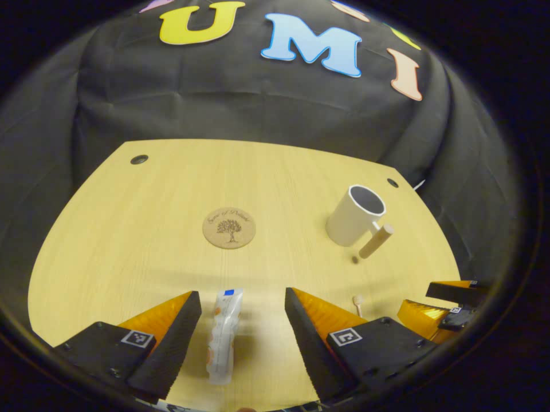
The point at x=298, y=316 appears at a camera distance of 10.5 centimetres.
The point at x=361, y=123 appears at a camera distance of 71.1 centimetres.
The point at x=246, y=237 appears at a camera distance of 32.3 centimetres.
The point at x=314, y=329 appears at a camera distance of 8.3 centimetres.
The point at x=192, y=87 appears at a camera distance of 52.7 centimetres.
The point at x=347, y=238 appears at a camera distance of 33.1 centimetres.
